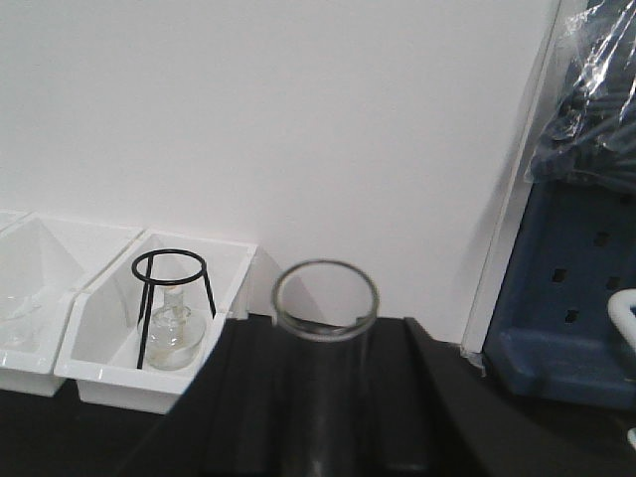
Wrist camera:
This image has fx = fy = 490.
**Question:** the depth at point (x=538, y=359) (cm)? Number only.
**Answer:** 62.1

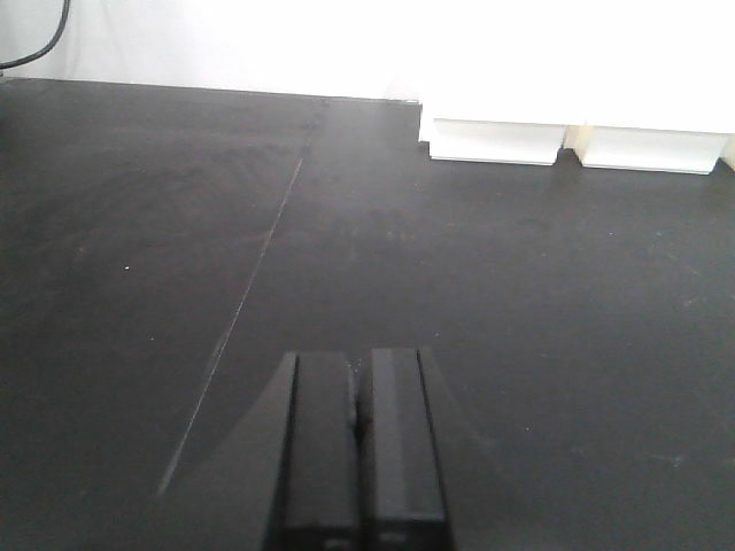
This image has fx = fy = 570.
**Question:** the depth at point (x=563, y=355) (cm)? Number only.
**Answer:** 34.5

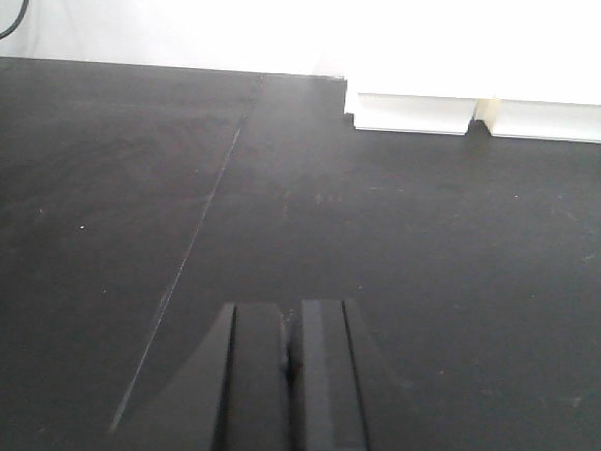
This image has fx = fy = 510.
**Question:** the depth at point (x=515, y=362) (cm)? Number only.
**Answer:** 31.1

